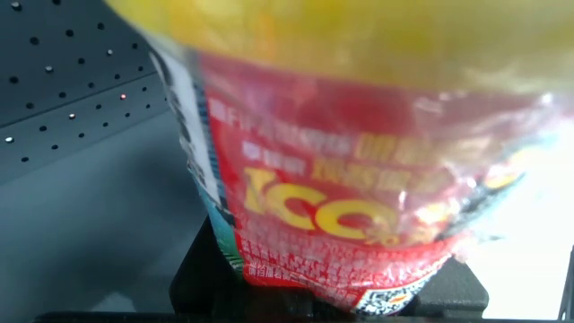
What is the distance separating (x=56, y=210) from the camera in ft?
0.854

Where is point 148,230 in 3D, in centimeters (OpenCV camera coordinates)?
(-12.4, 6.2, 26.6)

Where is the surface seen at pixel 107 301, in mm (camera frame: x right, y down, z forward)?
(-135, 106, 222)

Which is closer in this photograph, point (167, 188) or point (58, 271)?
point (58, 271)

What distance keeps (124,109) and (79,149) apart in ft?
0.200

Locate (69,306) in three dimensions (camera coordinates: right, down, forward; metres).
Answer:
(-0.158, 0.106, 0.213)

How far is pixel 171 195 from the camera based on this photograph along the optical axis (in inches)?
11.61

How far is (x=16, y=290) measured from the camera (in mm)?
215

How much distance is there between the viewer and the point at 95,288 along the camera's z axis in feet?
0.742

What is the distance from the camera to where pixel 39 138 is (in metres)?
0.268

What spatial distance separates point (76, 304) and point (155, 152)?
16.1 cm

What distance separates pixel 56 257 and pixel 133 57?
19.3cm

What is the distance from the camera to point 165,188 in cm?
29.8

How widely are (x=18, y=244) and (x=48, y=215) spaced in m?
0.029

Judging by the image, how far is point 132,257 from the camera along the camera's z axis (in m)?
0.247

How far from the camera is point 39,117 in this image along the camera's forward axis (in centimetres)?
25.7

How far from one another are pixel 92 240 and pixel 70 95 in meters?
0.132

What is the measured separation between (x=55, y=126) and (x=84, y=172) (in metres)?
0.050

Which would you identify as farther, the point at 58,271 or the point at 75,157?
the point at 75,157

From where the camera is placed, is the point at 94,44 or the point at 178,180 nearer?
the point at 94,44

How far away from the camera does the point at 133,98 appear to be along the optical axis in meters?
0.321
